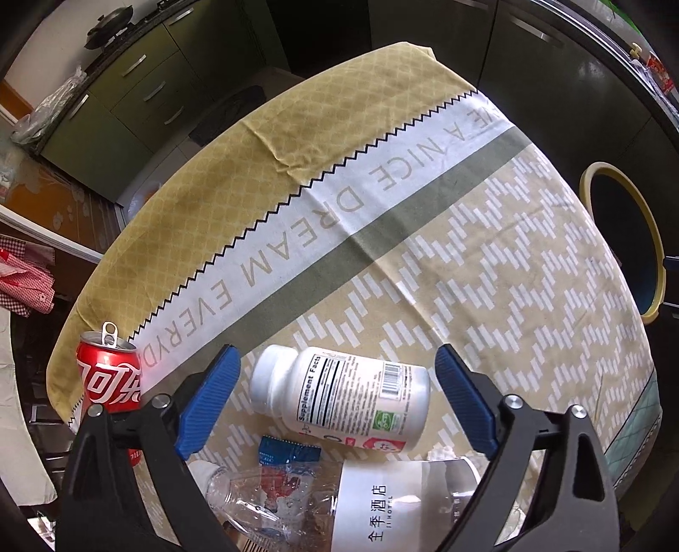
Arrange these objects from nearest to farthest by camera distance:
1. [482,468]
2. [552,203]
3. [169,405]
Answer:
[169,405]
[482,468]
[552,203]

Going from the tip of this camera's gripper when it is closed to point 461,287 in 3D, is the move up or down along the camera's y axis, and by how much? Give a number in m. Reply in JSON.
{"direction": "up", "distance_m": 0.029}

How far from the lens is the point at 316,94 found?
0.562ft

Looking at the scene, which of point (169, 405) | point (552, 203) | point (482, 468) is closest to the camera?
point (169, 405)

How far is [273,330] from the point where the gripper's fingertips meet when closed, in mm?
47

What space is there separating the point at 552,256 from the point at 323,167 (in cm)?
17.8

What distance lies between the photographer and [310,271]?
16.1cm

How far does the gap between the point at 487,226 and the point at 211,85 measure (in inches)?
62.48

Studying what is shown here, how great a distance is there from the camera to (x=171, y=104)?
948 millimetres

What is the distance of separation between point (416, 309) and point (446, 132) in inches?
5.54

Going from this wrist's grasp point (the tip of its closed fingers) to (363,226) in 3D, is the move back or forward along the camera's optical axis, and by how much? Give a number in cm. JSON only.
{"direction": "forward", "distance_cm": 3.2}

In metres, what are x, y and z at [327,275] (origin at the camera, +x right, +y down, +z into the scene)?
(-0.006, -0.002, 0.159)

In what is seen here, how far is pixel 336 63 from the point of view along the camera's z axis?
817 millimetres

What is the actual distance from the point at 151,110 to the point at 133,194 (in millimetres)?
546

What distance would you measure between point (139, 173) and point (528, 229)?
1.721m

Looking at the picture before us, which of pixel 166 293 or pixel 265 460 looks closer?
pixel 265 460

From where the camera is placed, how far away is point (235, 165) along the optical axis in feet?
0.562

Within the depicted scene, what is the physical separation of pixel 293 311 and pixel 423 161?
0.446 feet

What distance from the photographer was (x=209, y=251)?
0.572 ft

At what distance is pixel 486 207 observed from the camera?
6.07 inches

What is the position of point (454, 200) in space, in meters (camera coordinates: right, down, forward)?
(0.079, -0.053, 0.159)

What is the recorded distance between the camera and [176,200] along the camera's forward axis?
0.551 feet

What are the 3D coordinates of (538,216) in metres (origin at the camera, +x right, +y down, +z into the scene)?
(0.149, -0.045, 0.147)

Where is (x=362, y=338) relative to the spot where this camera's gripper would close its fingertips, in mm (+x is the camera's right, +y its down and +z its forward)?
(15, 0, 17)

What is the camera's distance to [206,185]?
170 millimetres

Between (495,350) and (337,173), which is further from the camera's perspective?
(337,173)

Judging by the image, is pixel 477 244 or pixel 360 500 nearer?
pixel 360 500
